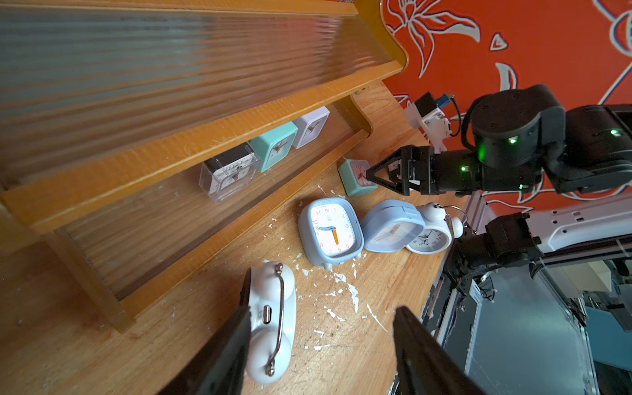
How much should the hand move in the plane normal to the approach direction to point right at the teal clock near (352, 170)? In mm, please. right by 62 / down by 67
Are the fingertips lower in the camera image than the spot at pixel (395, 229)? yes
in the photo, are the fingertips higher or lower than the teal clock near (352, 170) lower
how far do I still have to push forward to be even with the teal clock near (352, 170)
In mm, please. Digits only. 324
